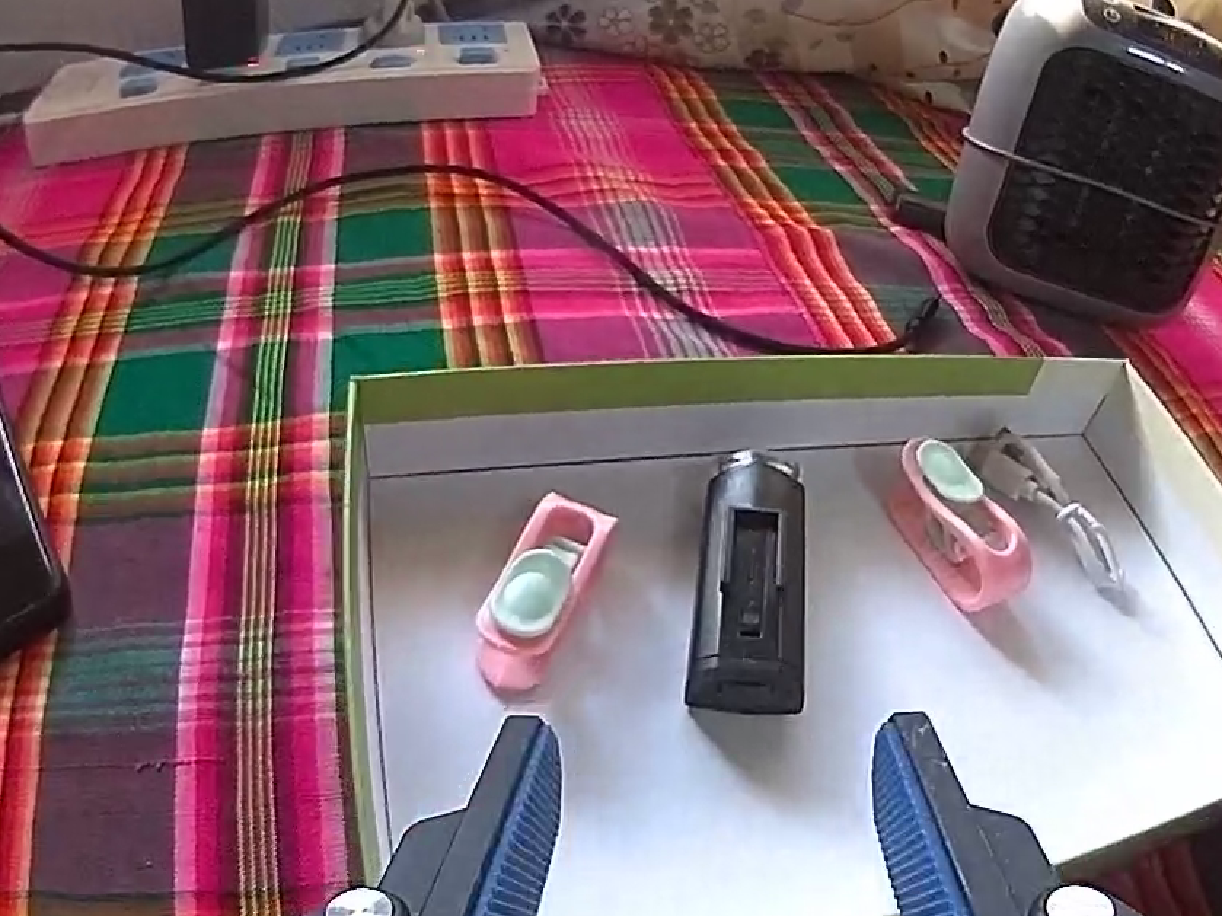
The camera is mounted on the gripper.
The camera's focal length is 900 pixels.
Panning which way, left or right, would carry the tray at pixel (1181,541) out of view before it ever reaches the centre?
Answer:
Left.
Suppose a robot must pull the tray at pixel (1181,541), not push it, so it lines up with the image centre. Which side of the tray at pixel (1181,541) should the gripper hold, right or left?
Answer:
Left.
